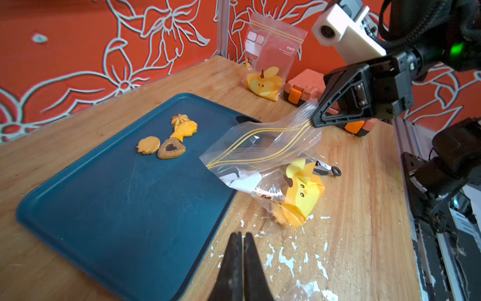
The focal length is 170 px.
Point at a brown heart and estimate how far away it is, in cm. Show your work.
Position in the image: (172, 148)
Opposite edges: (158, 151), (183, 145)
Size in the image = sqrt((183 - 158)^2 + (151 - 145)^2) = 26 px
Physical size: about 4.8 cm
Depth = focal length * physical size / size in the image = 170 * 4.8 / 26 = 31.4 cm
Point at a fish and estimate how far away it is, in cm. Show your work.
Position in the image: (186, 129)
Opposite edges: (174, 137), (196, 123)
Size in the image = sqrt((196 - 174)^2 + (137 - 123)^2) = 26 px
Physical size: about 5.6 cm
Depth = focal length * physical size / size in the image = 170 * 5.6 / 26 = 36.6 cm
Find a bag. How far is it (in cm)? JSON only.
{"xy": [274, 40], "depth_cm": 46.8}
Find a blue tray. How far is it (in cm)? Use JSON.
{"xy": [129, 212], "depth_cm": 25.5}
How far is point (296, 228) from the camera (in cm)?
28.1
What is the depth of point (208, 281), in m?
0.066
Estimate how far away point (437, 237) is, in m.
0.306
